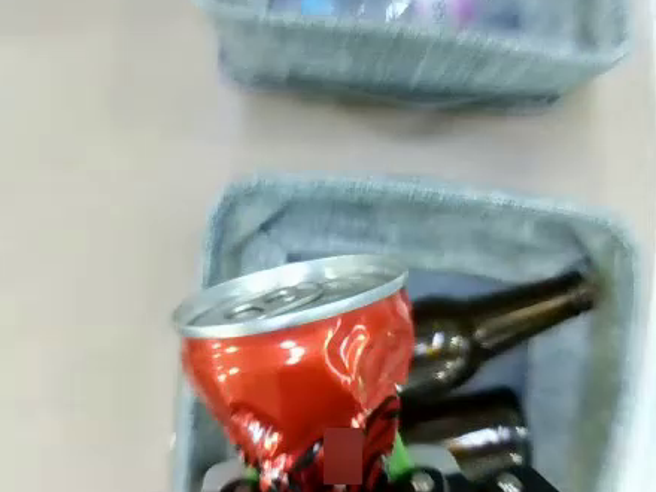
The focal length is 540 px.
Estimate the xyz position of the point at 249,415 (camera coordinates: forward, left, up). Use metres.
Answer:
(0.108, 0.016, -0.035)

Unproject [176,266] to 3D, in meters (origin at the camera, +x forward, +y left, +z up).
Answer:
(0.345, 0.099, -0.013)

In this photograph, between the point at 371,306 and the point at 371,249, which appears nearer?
the point at 371,306

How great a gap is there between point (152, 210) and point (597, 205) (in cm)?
29.0

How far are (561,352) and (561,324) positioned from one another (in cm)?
1.8

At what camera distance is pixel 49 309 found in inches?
13.96

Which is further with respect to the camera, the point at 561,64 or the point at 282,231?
the point at 282,231

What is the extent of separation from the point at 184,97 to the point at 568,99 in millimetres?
252

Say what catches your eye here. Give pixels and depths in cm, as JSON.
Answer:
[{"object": "red can", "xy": [304, 369], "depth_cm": 10.7}]

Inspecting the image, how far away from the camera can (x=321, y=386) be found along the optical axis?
0.107 meters

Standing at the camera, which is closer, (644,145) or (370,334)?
(370,334)

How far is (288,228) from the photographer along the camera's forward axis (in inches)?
12.83

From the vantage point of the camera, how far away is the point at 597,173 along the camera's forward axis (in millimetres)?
318

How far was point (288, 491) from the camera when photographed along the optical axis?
0.334 ft

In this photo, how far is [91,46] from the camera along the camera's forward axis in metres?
0.353

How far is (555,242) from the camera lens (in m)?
0.299

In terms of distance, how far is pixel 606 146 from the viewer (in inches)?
12.51

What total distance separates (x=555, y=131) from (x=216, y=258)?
0.223 metres
